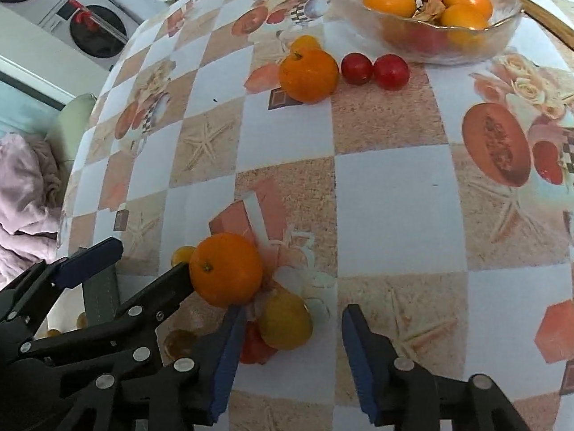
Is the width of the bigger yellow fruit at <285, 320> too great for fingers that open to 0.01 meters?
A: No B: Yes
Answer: B
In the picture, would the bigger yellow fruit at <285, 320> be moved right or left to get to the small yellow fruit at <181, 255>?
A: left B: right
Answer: A
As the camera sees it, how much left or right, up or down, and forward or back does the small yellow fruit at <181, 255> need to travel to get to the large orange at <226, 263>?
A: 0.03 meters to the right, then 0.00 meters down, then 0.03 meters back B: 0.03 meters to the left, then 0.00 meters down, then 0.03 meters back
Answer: A
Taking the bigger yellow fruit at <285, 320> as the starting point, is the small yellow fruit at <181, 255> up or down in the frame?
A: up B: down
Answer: A
